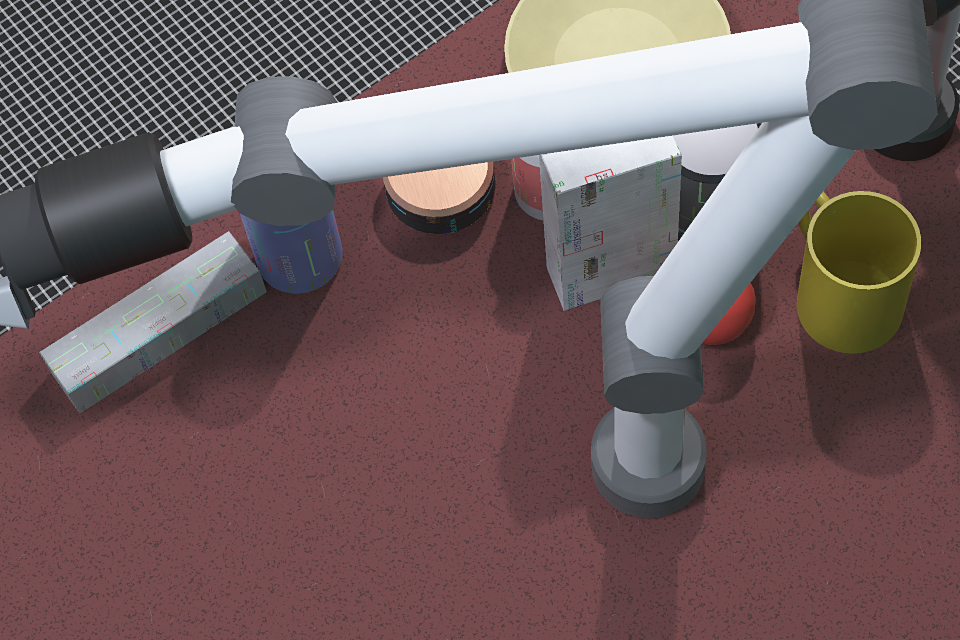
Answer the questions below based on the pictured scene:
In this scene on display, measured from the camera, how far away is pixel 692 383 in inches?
49.48

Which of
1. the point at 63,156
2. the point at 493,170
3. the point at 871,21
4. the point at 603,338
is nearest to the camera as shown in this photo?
the point at 871,21

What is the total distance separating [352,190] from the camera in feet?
5.18

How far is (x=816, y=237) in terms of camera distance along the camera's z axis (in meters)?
1.46

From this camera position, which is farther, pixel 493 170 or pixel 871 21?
pixel 493 170

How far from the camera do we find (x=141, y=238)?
3.898 feet

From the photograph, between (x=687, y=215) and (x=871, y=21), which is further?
(x=687, y=215)

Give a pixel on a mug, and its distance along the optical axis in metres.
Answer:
(859,256), 1.512 metres

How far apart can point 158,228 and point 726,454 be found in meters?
0.48

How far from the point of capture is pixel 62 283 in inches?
97.83

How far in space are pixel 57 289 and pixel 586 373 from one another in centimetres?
115.3

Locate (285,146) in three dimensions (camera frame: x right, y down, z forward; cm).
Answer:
(-11.3, -10.1, 118.3)

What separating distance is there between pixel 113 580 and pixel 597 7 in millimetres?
595

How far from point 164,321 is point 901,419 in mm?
542

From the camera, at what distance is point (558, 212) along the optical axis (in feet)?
4.56

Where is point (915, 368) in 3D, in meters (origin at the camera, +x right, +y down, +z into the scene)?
(0.317, 0.035, 1.481)

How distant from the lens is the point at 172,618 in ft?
4.69

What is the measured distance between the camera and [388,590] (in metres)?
1.43
